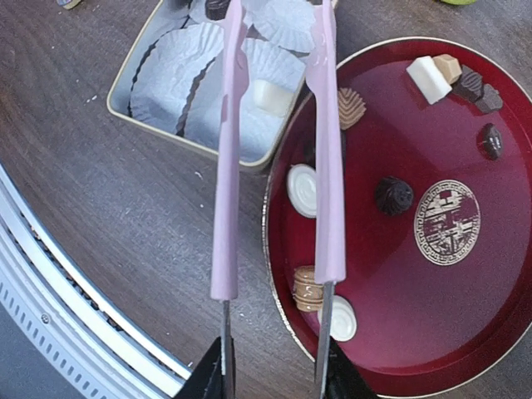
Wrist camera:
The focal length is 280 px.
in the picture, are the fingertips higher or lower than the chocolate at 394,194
Lower
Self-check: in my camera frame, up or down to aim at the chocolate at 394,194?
up
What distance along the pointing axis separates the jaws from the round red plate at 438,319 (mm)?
79
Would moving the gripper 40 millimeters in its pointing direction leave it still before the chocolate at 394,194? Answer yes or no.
Yes
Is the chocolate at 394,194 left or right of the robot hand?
right
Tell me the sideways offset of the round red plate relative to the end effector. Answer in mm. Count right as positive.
145
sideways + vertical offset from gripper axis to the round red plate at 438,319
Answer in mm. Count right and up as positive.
145, -91
